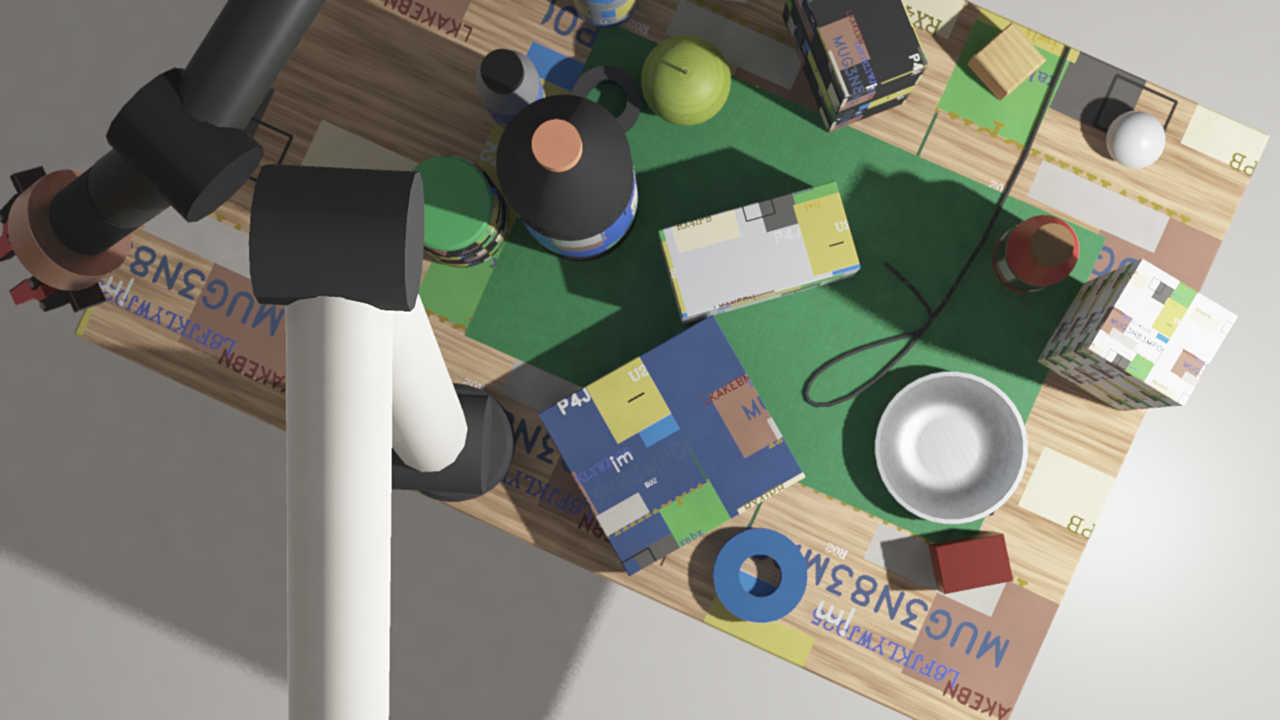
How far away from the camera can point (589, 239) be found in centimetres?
143.8

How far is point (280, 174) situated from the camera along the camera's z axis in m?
0.984

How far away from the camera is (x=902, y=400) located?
155.5 centimetres

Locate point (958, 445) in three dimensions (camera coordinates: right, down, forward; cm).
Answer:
(23.9, 6.4, 156.9)

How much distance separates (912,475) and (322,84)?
0.538 m

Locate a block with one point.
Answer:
(1006, 61)

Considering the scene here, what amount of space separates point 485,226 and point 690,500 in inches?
9.86

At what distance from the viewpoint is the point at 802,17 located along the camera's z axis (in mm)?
1479

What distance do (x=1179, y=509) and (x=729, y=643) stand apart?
19.37 inches

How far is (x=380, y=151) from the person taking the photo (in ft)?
5.221

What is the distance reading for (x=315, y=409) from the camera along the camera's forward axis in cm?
100.3

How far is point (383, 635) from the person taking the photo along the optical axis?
1.059m

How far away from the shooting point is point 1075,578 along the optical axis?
7.171ft

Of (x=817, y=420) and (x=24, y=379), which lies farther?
(x=24, y=379)

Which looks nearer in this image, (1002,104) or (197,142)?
(197,142)

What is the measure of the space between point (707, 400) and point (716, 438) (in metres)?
0.029

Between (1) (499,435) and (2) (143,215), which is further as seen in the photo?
(1) (499,435)

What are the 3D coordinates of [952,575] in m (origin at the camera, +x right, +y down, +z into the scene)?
(0.228, 0.157, 1.524)
